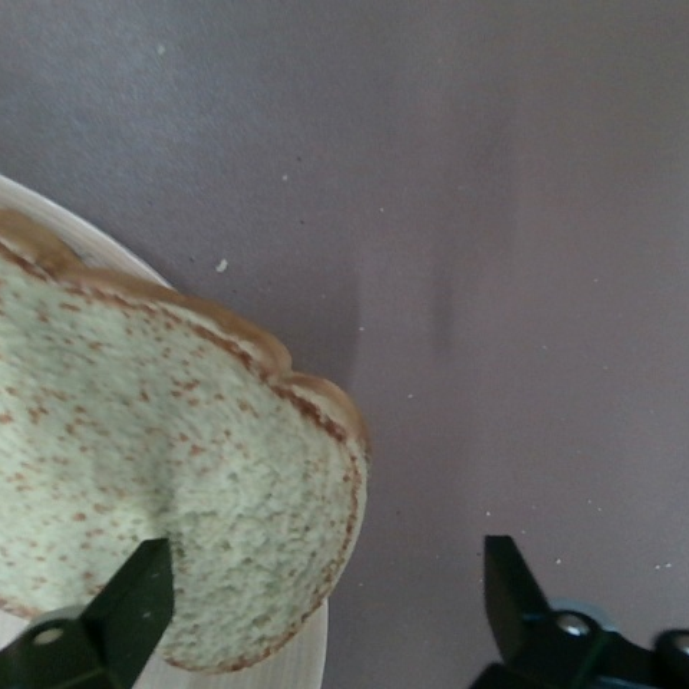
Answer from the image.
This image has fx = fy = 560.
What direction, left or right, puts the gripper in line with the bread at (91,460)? left
